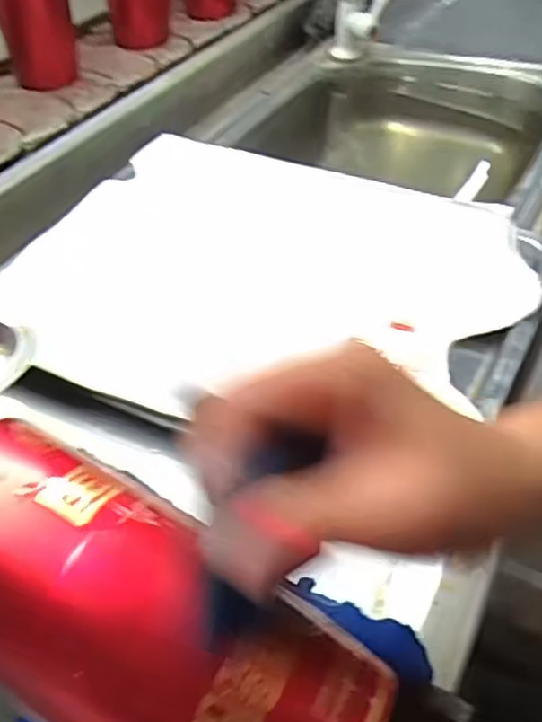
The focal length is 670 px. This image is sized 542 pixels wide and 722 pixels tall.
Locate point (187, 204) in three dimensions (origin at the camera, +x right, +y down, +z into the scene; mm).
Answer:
(-82, -151, 649)

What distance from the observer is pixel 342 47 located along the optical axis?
90.3cm

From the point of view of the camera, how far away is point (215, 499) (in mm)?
189

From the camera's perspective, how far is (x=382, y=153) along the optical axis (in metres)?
0.865

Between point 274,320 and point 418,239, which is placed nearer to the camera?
point 418,239

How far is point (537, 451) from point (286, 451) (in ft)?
0.301

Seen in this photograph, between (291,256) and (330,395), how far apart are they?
1.546 ft

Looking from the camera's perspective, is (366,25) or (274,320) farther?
(366,25)

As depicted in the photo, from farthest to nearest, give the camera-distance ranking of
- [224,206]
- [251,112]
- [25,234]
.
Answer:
[251,112] → [25,234] → [224,206]

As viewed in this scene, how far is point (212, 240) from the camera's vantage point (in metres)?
0.663

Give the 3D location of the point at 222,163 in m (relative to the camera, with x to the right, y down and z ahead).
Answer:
(-0.046, -0.187, 0.640)

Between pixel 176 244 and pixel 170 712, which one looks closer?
pixel 170 712

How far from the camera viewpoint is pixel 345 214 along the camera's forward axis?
0.623 metres

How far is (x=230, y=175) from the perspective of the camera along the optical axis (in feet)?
2.111

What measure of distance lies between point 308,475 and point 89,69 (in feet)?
2.502

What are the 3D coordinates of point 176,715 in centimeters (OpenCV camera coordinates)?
(-2.9, 10.9, 20.2)

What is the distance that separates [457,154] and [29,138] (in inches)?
19.74

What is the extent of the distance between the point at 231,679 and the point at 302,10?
90.1 cm

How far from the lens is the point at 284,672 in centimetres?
20.1

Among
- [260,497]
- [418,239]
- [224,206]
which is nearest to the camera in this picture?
[260,497]

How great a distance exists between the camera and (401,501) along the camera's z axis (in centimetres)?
20.0

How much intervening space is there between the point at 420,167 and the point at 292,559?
77.5 centimetres

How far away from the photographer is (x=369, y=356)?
21.9 centimetres
